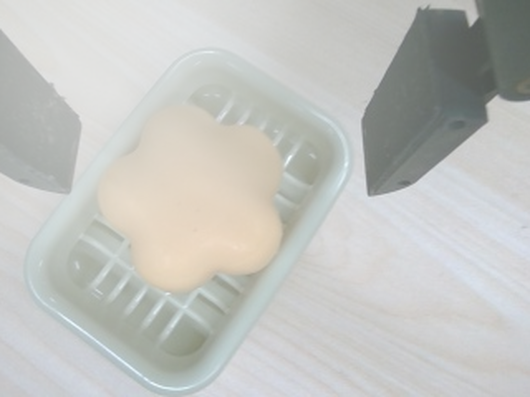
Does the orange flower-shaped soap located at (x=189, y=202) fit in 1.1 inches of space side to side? Nope
